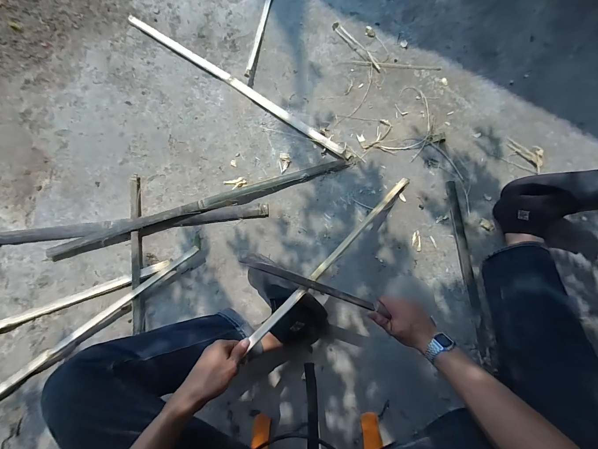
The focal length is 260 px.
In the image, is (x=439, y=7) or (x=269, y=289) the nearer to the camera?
(x=269, y=289)

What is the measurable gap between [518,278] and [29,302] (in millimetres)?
1308

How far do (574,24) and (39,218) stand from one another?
1964mm

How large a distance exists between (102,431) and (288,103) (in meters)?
0.928

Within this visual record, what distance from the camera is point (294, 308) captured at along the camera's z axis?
2.127ft

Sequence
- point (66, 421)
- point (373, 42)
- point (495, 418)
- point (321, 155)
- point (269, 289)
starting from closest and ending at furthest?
point (495, 418), point (66, 421), point (269, 289), point (321, 155), point (373, 42)

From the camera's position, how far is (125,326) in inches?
29.77

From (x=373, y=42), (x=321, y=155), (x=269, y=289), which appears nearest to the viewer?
(x=269, y=289)

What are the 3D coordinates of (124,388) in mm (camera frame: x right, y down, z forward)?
(-306, 288, 456)

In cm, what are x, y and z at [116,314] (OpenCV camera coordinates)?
(-52.7, 25.9, 74.7)

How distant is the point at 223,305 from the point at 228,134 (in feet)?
1.787

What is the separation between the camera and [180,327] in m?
0.606

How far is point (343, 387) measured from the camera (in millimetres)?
685

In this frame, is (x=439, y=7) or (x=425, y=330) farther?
(x=439, y=7)

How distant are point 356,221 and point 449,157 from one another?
355 millimetres

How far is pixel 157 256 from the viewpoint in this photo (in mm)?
775

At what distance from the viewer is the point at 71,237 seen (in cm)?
80.1

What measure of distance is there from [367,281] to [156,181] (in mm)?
723

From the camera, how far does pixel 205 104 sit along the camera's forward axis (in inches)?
34.95

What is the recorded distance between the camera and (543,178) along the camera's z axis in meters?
0.684

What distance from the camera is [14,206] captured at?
32.90 inches

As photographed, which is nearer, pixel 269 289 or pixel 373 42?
pixel 269 289

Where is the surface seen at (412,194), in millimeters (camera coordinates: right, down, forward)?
(344, -92, 788)
